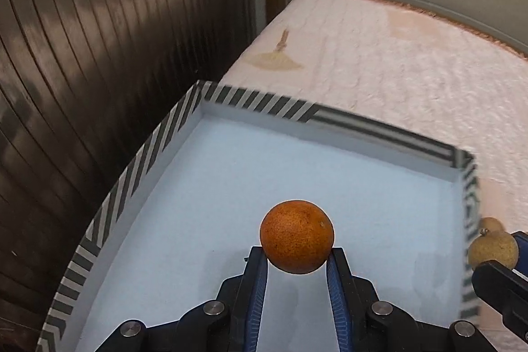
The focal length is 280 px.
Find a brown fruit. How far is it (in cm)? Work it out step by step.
Pixel: (295, 233)
Endpoints: (259, 237), (334, 237)
Size in pixels = 334 - 259 = 75 px
Physical size ≈ 3.1 cm
Depth = focal length × physical size / size in pixels = 280 × 3.1 / 75 = 11.6 cm
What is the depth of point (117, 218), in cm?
15.9
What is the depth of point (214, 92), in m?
0.211
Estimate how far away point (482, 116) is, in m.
0.261
